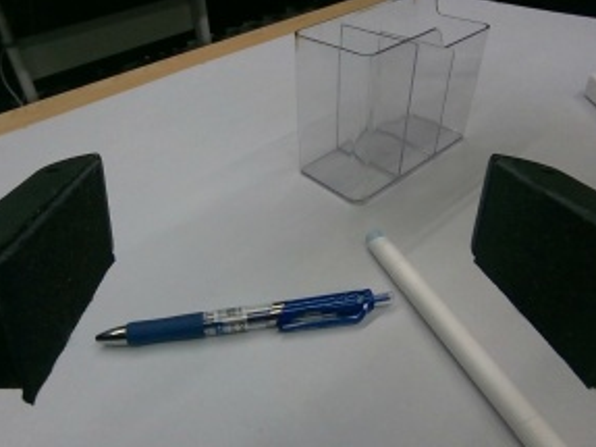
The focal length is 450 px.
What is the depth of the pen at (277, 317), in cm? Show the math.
Physical size ≈ 14.9 cm
Endpoints: (101, 342), (389, 302)
Apparent size = √((389 - 101)² + (342 - 302)²) = 291 px
Depth = focal length × physical size / apparent size = 450 × 14.9 / 291 = 23.0 cm
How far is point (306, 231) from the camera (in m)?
0.285
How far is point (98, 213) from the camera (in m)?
0.094
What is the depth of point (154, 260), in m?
0.275
